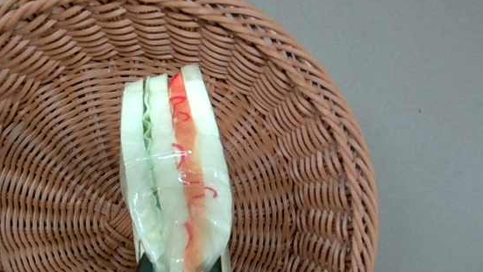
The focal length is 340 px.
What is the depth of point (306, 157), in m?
0.22
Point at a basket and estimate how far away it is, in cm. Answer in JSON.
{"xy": [294, 157], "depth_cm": 22.7}
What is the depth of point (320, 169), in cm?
21.1
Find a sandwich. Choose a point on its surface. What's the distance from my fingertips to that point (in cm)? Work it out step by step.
Where the fingertips would meet: pixel (183, 270), depth ≈ 16.3 cm
Sandwich: pixel (175, 201), depth ≈ 15.3 cm
Ahead = object depth - fingertip depth = 15.3 - 16.3 = -1.0 cm
Right of the fingertips ≈ -0.3 cm
Down from the fingertips ≈ -3.5 cm
Distance = sqrt(ahead^2 + right^2 + down^2) = sqrt((-1.0)^2 + (-0.3)^2 + (-3.5)^2) = 3.7 cm
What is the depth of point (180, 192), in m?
0.15
